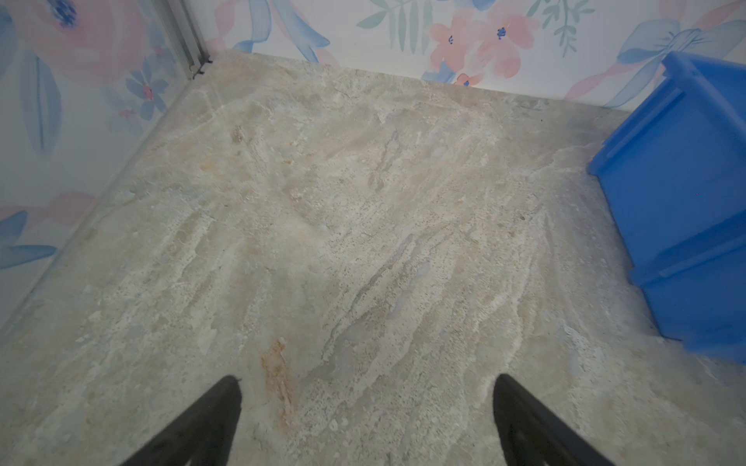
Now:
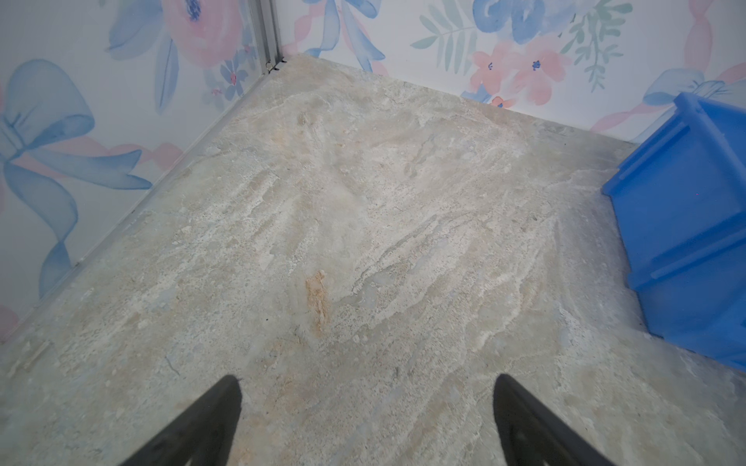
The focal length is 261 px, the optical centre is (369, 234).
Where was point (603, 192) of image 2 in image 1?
[589, 172]
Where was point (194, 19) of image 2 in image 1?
[67, 24]
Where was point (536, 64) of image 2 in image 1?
[501, 32]
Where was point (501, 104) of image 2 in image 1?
[467, 81]
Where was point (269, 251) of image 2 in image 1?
[210, 324]
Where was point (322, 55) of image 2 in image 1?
[255, 48]
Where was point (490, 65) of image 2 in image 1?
[450, 39]
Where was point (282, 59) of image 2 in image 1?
[208, 59]
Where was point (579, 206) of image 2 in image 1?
[567, 193]
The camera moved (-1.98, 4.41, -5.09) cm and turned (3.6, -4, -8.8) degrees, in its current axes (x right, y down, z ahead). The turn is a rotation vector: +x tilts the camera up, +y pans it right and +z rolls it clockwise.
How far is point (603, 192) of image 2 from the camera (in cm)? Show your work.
Same point in image 1: (589, 172)
Lens distortion: small
Corrected for the turn = (589, 172) rotated by (-3.6, 4, 8.8) degrees = (626, 223)
Shift in y = 223 - 192 = 31 px
Pixels from centre = 223 - 234 = -11 px
Depth = (focal length × move down - pixels from centre × move ahead) / shift = (261 × 4.41 - (-11) × (-5.09)) / 31 = (1151.01 - 55.99) / 31 = 1095.02 / 31 = 35.3 cm
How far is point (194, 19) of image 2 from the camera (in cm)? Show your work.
Same point in image 1: (67, 24)
Lens distortion: small, but non-square pixels can throw off triangulation
Depth ≈ 34.6 cm
